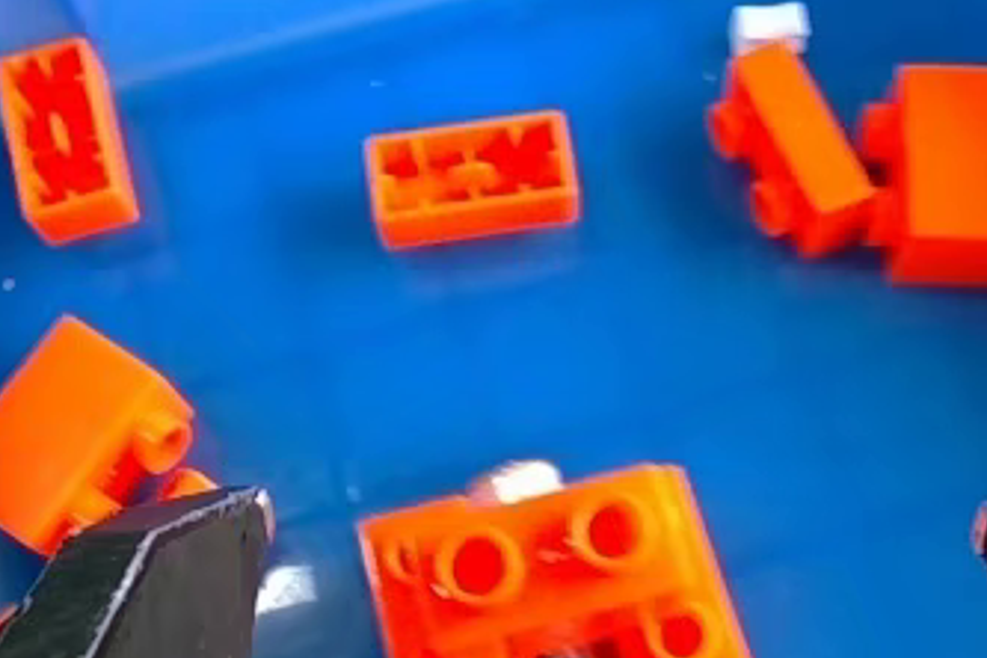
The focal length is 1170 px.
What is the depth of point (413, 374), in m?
0.199
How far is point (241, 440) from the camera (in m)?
0.197
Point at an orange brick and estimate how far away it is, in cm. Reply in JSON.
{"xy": [75, 194], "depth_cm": 19.6}
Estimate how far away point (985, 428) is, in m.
0.191
